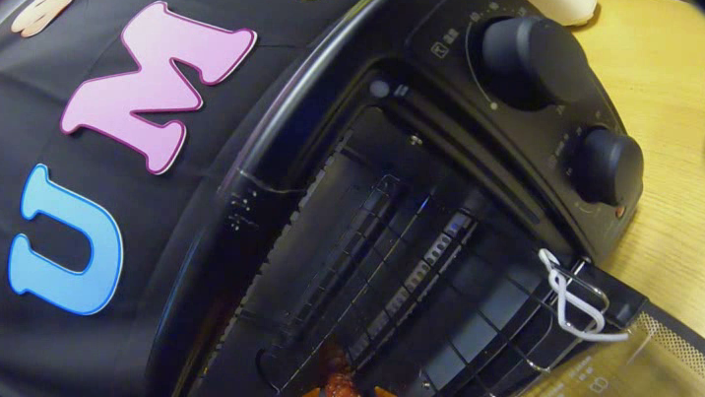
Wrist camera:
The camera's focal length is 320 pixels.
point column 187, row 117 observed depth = 0.55 m.
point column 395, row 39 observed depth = 0.07 m.
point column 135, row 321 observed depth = 0.53 m.
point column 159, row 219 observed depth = 0.55 m.
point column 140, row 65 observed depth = 0.49 m.
